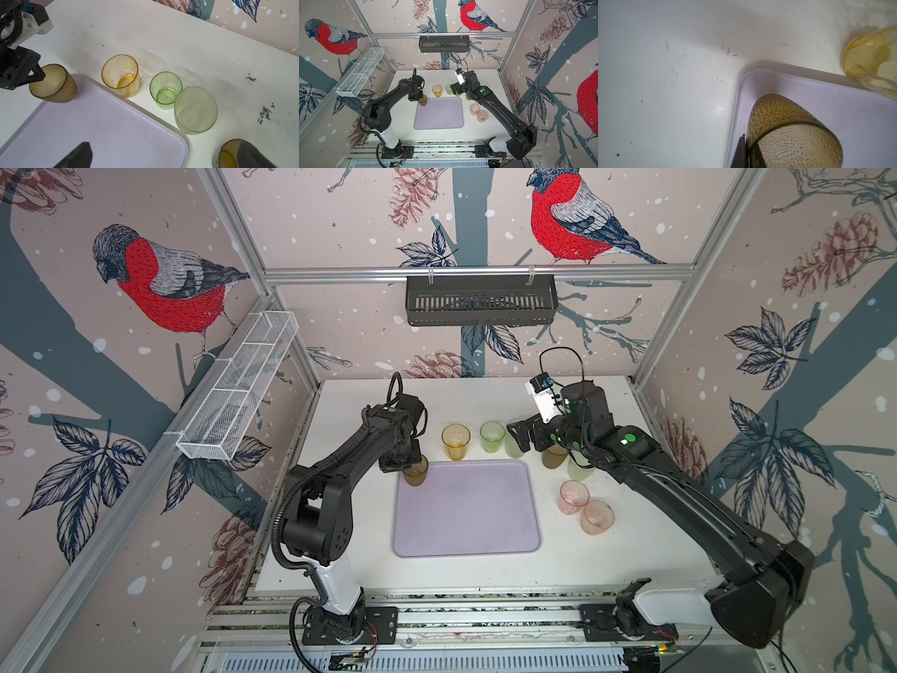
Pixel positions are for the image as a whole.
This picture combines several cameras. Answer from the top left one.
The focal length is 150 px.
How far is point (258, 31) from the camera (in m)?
0.48
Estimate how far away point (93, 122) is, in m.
0.37
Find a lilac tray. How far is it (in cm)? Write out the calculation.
Location: (114, 140)
Edges: (10, 137), (181, 137)
Span in the image = 181 - 10 = 171 px
Actual span ~ 40.2 cm
Depth = focal length * actual span / span in the image = 150 * 40.2 / 171 = 35.3 cm
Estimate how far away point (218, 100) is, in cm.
39.5
